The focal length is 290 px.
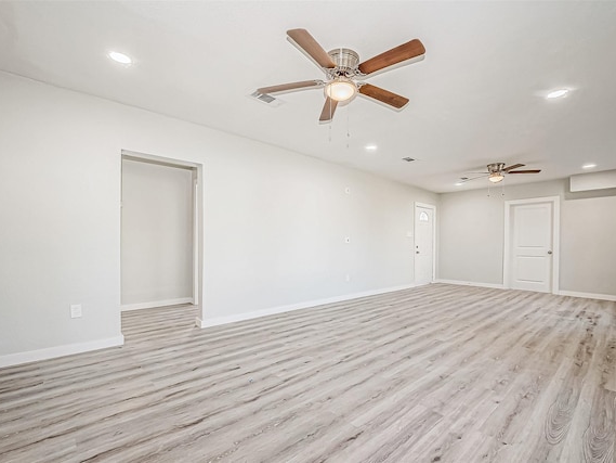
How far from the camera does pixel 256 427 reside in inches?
74.8

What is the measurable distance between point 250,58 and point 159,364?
116 inches

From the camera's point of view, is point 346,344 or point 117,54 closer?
point 117,54

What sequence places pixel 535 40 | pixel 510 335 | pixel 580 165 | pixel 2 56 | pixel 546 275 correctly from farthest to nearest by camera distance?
pixel 546 275, pixel 580 165, pixel 510 335, pixel 2 56, pixel 535 40

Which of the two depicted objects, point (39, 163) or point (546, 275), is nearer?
point (39, 163)

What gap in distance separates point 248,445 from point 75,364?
2.18 meters

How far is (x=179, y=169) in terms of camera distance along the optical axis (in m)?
5.74

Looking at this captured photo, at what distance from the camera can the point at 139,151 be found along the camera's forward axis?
11.6 feet

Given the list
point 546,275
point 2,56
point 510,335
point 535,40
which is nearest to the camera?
point 535,40

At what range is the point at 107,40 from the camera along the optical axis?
2288mm

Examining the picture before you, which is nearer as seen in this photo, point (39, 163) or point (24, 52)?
point (24, 52)

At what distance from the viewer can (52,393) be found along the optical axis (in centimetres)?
234

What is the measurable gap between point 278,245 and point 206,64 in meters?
2.88

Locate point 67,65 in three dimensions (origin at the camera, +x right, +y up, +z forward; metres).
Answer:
(-2.16, 1.49, 2.65)

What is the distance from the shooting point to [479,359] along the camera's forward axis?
2980 millimetres

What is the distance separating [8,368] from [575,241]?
382 inches

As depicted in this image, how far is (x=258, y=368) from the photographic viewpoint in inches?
109

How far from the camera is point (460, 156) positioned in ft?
16.8

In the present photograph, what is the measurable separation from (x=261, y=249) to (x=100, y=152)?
2.38 metres

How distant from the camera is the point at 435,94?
296cm

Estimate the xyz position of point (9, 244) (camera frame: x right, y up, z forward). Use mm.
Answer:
(-2846, -124, 2824)

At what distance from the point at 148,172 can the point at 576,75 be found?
6.08 m

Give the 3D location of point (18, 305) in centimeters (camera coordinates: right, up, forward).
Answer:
(-278, -71, 285)
